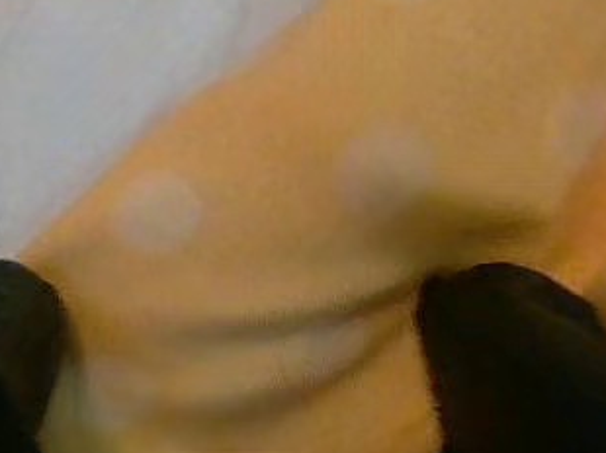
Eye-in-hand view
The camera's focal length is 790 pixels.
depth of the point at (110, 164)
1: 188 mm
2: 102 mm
2
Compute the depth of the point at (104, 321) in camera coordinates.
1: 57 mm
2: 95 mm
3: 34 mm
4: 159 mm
2
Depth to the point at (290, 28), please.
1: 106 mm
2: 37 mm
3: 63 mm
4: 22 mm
1
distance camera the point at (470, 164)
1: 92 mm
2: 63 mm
1
